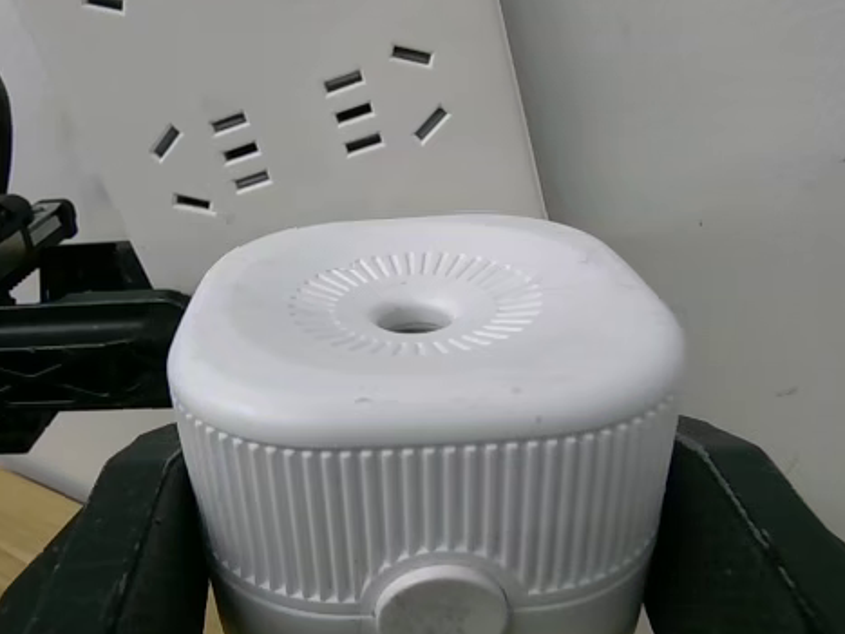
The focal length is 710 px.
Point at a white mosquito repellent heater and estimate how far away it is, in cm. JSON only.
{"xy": [424, 403], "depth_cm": 6.5}
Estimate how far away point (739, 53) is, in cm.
14.0
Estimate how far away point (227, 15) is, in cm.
13.0
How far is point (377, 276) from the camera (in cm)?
9.6
